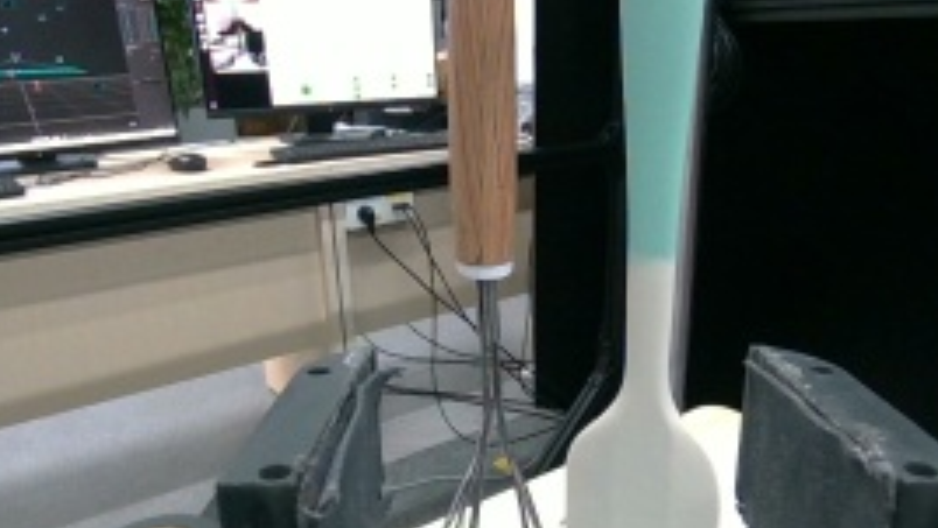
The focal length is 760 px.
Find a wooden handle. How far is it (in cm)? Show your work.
Location: (481, 1)
Endpoints: (449, 104), (512, 104)
Size in the image = 512 - 449 = 63 px
Actual size ≈ 1.6 cm
Depth = focal length · actual size / size in the image = 760 · 1.6 / 63 = 19.3 cm
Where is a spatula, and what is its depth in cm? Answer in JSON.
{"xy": [642, 480], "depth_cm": 19.8}
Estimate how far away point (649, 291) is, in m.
0.177
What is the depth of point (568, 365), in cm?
174.8
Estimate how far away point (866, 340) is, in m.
1.302
